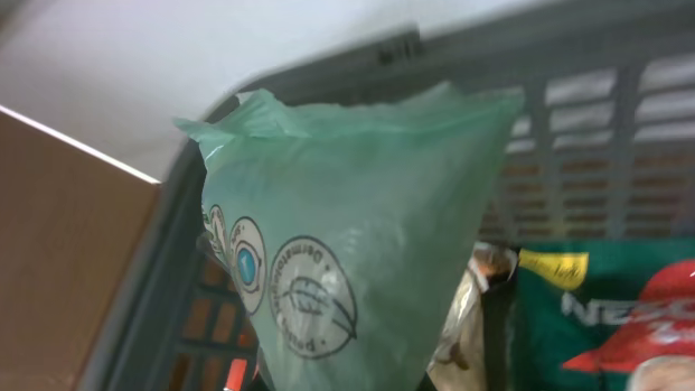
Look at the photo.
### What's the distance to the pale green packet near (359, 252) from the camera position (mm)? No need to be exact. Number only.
62

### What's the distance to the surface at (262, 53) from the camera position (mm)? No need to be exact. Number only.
346

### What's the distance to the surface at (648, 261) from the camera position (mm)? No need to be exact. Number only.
262

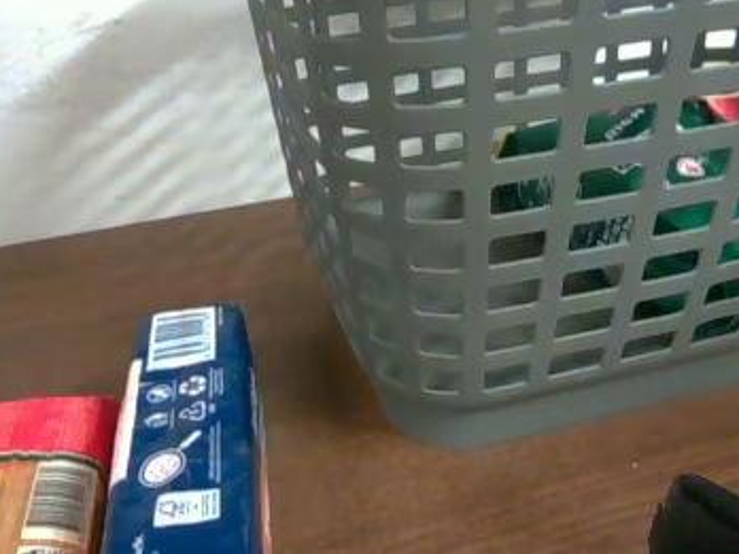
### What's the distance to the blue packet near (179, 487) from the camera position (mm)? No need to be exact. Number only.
236

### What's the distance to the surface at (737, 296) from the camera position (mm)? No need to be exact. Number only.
324

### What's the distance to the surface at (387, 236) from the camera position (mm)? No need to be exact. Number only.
268

